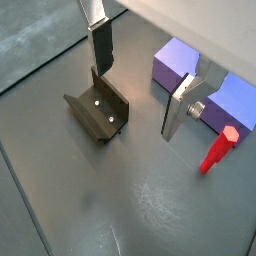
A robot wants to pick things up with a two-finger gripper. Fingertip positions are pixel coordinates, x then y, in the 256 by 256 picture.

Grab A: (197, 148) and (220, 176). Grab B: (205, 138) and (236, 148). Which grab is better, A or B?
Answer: B

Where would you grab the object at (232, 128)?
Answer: [[209, 135], [232, 160]]

